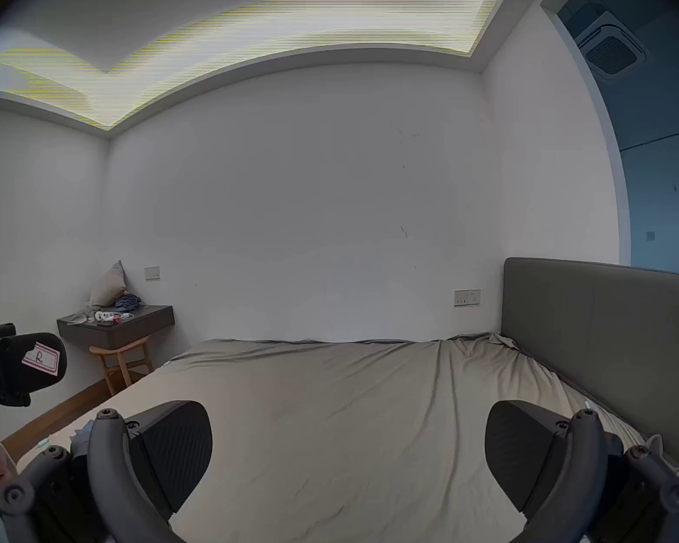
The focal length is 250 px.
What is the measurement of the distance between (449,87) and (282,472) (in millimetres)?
2125

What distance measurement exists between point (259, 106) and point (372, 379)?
1.756 metres

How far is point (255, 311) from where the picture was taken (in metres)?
1.467

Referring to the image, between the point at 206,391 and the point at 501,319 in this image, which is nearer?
the point at 206,391

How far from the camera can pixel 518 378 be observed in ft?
2.603

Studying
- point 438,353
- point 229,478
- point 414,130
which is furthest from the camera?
point 414,130

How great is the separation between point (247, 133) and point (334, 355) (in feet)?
4.839

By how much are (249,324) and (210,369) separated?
45.7 centimetres

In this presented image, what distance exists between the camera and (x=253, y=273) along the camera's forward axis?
144.9 cm

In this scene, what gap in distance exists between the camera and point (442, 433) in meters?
0.581

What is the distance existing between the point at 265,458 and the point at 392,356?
0.825 metres

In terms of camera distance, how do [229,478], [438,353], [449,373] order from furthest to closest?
[438,353]
[449,373]
[229,478]

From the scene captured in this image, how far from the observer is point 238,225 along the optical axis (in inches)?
56.48

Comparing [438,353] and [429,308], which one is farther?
[429,308]

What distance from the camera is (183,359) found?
114.9cm

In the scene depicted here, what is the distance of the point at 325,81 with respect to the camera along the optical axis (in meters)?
1.324

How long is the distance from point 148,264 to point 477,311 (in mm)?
2337

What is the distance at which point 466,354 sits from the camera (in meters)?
1.116

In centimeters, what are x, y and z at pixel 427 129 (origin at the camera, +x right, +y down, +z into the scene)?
(53.4, -88.3, 130.0)

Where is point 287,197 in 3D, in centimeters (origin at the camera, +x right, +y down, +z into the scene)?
(-30.6, -43.8, 139.9)

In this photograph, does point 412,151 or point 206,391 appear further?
point 412,151

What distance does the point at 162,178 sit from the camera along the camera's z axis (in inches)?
57.33

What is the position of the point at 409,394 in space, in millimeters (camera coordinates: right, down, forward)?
(265, 463, 830)
